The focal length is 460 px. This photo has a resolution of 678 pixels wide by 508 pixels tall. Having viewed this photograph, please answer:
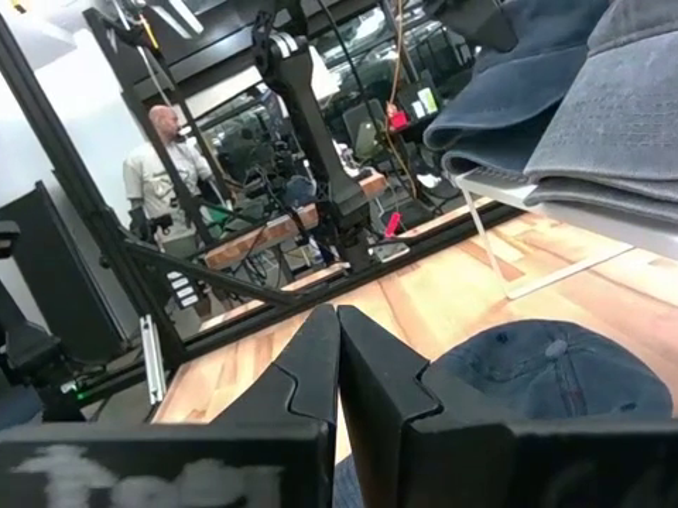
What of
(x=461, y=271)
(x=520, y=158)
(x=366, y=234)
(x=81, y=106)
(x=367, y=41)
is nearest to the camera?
(x=520, y=158)

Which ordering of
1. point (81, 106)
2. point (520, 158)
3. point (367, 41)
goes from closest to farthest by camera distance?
point (520, 158) → point (81, 106) → point (367, 41)

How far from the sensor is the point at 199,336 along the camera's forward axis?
85.9 cm

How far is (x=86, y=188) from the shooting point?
2.349ft

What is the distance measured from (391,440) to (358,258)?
2.412 ft

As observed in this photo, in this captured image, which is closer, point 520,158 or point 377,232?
point 520,158

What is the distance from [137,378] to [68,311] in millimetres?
2202

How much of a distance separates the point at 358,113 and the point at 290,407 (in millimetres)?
3733

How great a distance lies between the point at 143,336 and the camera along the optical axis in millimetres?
770

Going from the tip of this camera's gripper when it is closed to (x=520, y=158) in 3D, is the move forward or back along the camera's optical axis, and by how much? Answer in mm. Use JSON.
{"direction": "forward", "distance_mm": 270}

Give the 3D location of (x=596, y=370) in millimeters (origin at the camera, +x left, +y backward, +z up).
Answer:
(-169, -318, -77)

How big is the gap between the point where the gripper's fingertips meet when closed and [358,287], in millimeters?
698

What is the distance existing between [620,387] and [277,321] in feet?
1.94

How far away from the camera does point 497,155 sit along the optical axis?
39.5cm

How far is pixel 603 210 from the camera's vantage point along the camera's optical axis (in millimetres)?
269

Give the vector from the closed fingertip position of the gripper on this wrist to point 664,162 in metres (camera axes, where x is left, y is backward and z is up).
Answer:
(-0.144, -0.109, 0.059)

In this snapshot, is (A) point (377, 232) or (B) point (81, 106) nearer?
(A) point (377, 232)

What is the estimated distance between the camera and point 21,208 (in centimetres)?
256.6

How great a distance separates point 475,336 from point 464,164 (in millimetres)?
173

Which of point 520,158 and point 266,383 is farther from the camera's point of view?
point 520,158

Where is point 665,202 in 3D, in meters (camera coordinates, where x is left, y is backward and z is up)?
(-0.151, -0.226, 0.024)

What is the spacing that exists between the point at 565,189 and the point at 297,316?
58.8 centimetres

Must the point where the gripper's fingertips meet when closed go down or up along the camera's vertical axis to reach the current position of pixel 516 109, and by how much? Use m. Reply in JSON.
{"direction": "up", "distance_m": 0.136}

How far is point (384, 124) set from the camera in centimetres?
369.3

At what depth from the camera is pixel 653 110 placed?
22.9cm

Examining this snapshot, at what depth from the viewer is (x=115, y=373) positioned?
860 millimetres

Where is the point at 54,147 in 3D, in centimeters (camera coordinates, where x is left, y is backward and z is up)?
(45.0, -69.2, 16.9)
